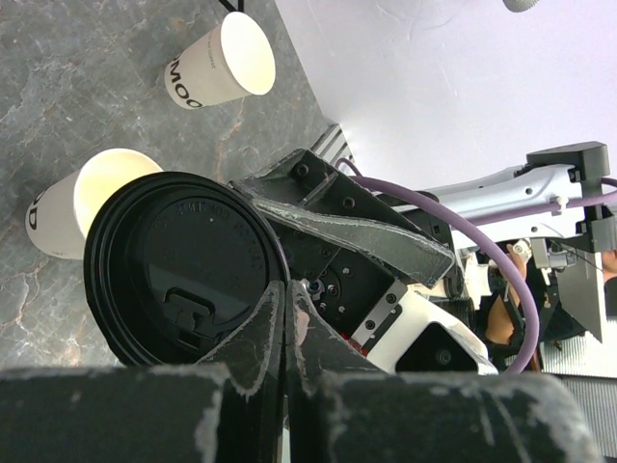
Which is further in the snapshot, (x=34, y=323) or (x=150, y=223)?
(x=34, y=323)

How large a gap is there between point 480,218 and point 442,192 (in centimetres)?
5.2

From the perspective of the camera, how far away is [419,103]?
0.765 m

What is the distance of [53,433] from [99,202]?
297 mm

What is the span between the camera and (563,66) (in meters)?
0.651

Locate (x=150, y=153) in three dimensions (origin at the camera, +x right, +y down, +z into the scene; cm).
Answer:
(-17.8, -8.7, 45.9)

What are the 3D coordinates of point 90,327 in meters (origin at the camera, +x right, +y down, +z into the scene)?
(-0.206, 0.090, 0.381)

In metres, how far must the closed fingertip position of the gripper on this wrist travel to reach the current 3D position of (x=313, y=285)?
0.099

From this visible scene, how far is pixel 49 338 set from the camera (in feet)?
1.145

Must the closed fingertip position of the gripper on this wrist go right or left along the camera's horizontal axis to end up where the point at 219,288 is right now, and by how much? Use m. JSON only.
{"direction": "left", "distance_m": 0.027}

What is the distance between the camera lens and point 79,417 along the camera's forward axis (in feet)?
0.099

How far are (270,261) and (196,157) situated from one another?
0.397m

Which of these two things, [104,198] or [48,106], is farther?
[48,106]

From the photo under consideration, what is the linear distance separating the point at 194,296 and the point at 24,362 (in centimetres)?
26.1

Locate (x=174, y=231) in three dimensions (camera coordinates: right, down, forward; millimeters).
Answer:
(-55, 0, 168)

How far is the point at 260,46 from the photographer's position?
46.8 centimetres

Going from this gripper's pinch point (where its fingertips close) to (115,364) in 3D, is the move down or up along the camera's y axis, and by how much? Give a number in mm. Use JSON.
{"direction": "down", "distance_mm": 110}

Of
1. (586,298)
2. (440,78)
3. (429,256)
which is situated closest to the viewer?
(429,256)

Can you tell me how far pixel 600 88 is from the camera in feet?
2.145

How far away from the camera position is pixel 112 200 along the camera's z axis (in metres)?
0.162

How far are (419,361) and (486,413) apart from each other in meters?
0.226

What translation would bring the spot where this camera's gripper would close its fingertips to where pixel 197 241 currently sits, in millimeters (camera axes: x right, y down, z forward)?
(-36, -15, 17)

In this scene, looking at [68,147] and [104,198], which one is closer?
[104,198]

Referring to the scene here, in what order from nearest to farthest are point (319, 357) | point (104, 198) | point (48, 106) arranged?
point (319, 357) → point (104, 198) → point (48, 106)

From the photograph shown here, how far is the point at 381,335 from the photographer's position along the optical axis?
0.802 feet

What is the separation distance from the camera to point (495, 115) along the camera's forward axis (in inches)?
28.80
